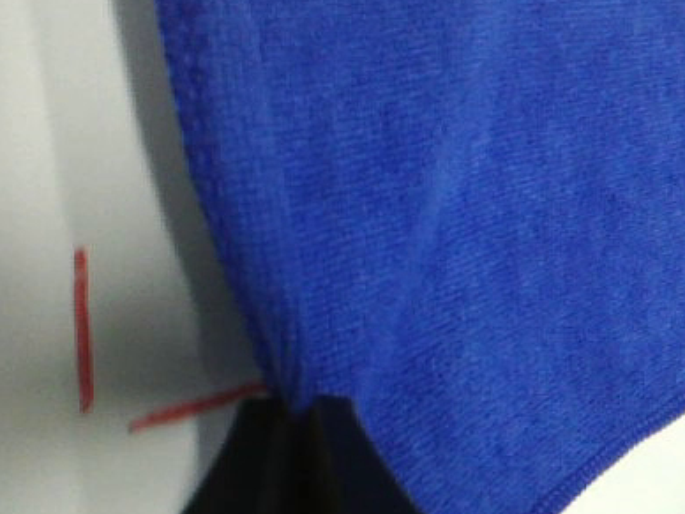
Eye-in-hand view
**Depth-wise, point [346, 426] or point [359, 329]: which comes first? Answer in a sentence.**
Of point [346, 426] and point [359, 329], the one in front from the camera's view is point [346, 426].

**Depth-wise, point [336, 64] or point [567, 440]: which comes first? Answer in a sentence.**
Of point [336, 64] and point [567, 440], the one in front from the camera's view is point [336, 64].

**Depth-wise, point [609, 318] or point [89, 87]: which comes first? Answer in a sentence.**
Of point [609, 318] and point [89, 87], the one in front from the camera's view is point [89, 87].

**What's the distance from my viewpoint to point [76, 311]? Tell me briefly.**
The depth at point [76, 311] is 12.2 cm.

